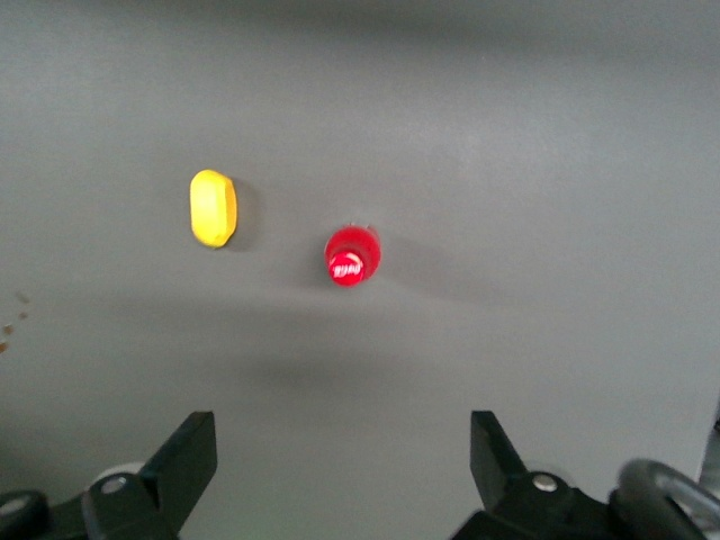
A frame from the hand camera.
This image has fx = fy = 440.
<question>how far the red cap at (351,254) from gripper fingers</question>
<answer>roughly 178mm</answer>
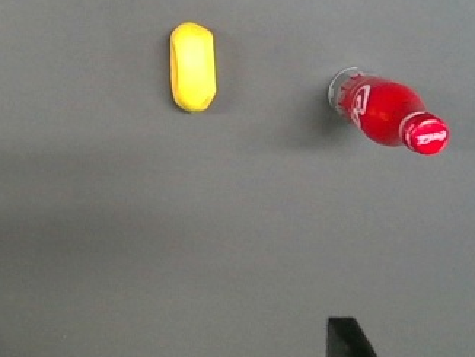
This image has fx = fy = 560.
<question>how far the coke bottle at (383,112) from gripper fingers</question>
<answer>roughly 321mm</answer>
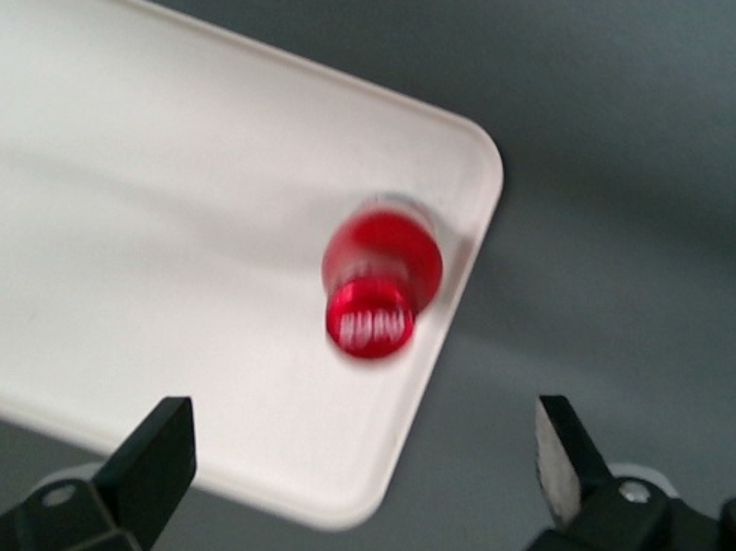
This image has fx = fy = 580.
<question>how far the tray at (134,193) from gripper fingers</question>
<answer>roughly 251mm</answer>
